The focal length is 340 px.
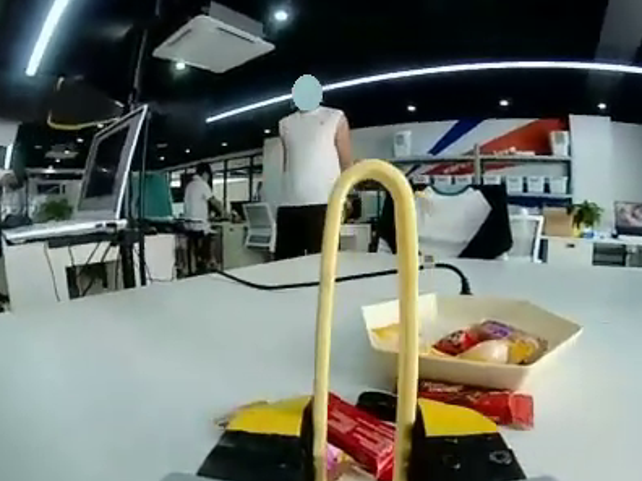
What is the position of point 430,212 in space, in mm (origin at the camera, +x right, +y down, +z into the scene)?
(381, -98, 1149)

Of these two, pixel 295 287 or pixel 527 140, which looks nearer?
pixel 295 287

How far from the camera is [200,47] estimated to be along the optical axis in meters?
2.790

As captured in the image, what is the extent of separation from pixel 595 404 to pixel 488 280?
0.489 m

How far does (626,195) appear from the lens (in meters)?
3.194

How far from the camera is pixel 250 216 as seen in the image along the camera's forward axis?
3972mm

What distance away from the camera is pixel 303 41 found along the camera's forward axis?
3.463 meters

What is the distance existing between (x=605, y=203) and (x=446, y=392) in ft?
16.198

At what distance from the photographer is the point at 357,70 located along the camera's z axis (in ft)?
13.503

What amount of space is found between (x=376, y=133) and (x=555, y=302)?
18.035 feet

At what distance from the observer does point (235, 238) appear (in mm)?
4236

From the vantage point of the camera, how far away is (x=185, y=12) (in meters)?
2.370

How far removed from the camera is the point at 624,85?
283.1cm

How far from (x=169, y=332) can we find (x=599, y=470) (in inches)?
15.88

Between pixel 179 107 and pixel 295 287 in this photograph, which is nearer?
pixel 295 287

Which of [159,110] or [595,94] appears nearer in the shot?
[159,110]

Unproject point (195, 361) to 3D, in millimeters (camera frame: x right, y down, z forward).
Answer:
(-116, 108, 281)

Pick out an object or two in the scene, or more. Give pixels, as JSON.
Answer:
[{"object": "table", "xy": [59, 381]}, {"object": "tray", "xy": [472, 347]}]
